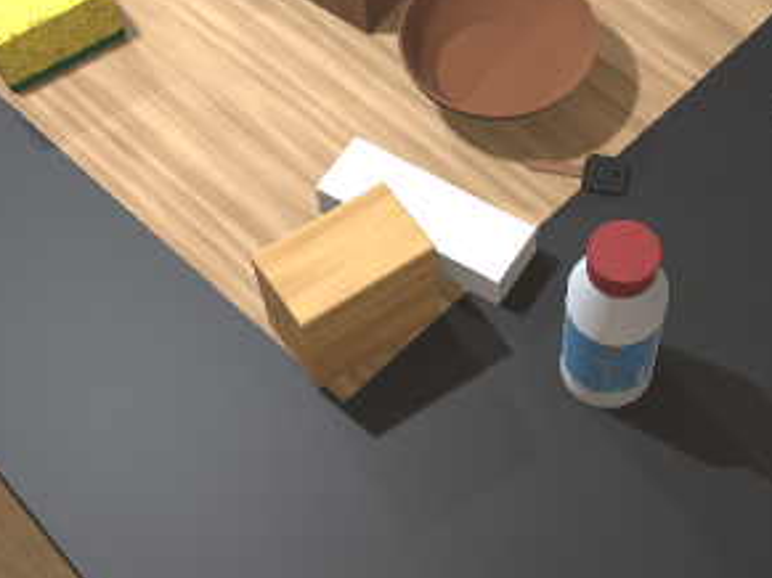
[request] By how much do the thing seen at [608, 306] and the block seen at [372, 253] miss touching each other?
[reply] 0.06 m
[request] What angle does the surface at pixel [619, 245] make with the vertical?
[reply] 90 deg
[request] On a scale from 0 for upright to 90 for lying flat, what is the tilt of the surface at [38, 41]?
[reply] 1 deg
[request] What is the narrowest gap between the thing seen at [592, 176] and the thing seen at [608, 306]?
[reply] 0.07 m
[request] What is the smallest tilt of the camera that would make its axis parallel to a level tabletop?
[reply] 60 deg
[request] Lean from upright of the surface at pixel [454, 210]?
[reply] 90 deg
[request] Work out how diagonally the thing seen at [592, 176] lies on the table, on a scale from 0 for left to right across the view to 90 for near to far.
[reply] 12 deg
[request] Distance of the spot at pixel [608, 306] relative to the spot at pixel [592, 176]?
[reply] 0.15 m
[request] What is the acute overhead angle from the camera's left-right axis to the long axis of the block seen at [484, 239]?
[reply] 33 deg
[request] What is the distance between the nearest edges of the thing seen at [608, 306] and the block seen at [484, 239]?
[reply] 0.04 m
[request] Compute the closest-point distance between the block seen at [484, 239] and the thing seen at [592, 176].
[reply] 0.04 m
